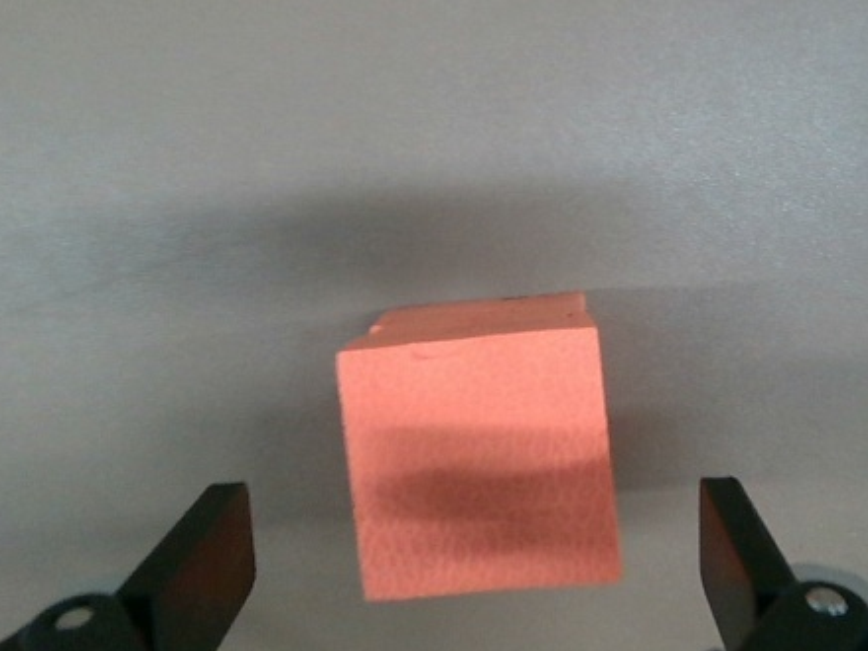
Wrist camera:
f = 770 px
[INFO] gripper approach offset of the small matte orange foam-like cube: 1.0 centimeters.
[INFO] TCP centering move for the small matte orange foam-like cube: Left: 0.2 centimeters, up: 1.8 centimeters.
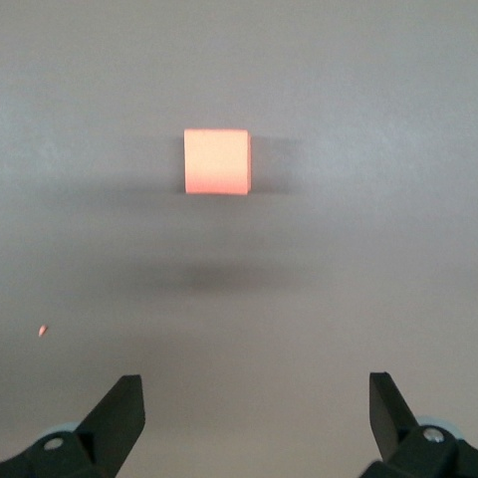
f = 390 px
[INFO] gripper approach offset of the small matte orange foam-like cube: 21.5 centimeters.
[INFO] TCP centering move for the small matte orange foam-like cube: Left: 4.9 centimeters, up: 11.8 centimeters.
